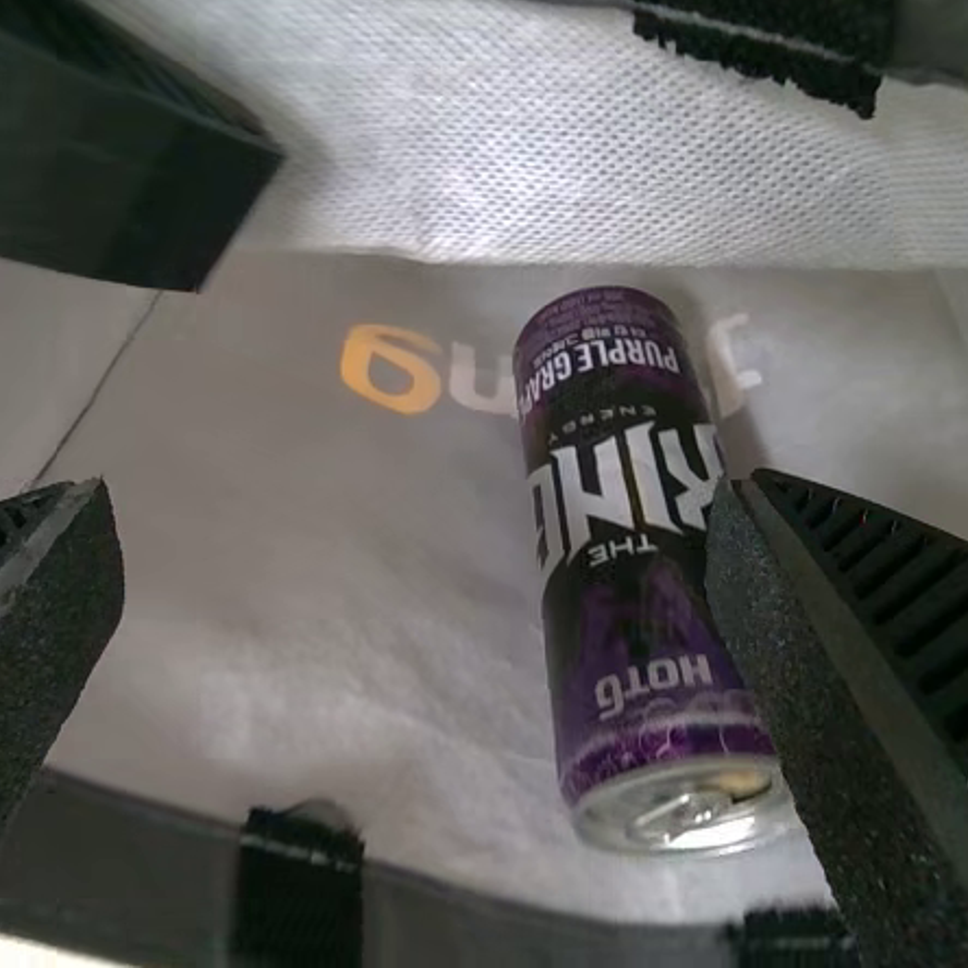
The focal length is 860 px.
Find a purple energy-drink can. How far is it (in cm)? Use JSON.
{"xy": [633, 554], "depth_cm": 20.5}
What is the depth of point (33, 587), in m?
0.091
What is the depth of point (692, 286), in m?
0.306
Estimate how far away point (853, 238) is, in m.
0.114
